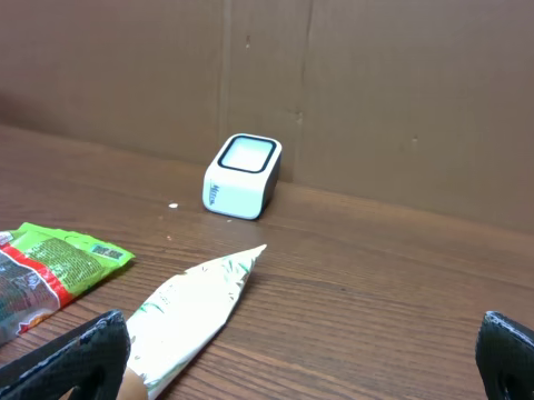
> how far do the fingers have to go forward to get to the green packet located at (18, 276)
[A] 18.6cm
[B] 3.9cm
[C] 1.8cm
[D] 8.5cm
A
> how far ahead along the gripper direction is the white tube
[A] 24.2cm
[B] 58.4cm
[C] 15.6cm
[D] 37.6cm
C
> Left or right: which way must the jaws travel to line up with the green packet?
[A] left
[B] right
A
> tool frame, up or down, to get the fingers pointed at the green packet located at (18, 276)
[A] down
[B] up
A
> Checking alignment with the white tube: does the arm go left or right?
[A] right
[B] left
B
